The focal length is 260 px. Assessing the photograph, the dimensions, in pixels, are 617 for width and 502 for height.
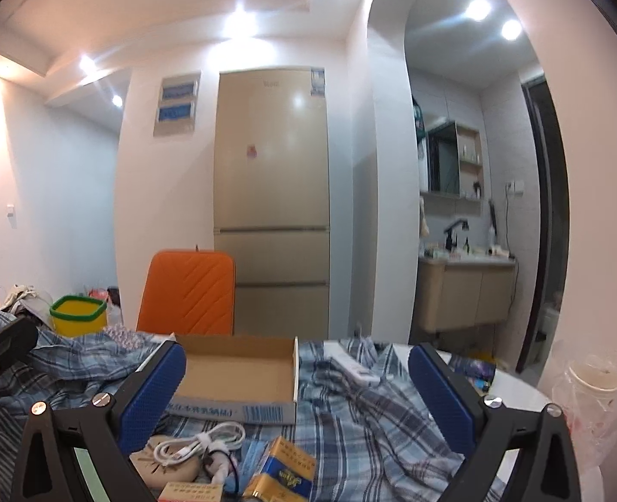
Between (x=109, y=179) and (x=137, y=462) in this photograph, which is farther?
(x=109, y=179)

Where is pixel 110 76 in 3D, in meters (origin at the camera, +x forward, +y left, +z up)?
(1.477, 1.742, 1.636)

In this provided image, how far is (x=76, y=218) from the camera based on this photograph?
7.196 ft

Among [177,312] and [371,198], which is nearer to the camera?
[177,312]

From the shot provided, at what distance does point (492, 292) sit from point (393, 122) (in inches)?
46.18

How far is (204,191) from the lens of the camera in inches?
62.57

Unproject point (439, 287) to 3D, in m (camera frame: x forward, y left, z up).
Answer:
(1.317, -0.720, -0.192)

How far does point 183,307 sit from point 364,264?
40.80 inches

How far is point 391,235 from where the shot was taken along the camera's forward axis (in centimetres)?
128.2

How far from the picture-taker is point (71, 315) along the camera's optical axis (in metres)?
0.359

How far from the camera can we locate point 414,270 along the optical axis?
1311 millimetres

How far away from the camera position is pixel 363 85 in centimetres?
132.7

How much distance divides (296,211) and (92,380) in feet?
3.272

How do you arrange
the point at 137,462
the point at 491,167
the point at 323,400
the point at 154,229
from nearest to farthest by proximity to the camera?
the point at 137,462, the point at 323,400, the point at 154,229, the point at 491,167

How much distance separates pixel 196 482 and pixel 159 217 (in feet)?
5.659

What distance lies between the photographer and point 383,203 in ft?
4.151

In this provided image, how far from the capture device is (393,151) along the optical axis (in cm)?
124.7

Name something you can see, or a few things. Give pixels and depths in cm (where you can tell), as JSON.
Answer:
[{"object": "blue plaid cloth", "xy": [360, 435], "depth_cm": 25.8}, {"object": "open cardboard box", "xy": [236, 379], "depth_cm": 37.6}, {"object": "yellow-blue packet", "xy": [281, 480], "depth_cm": 16.0}, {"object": "white cable", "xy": [199, 446]}]
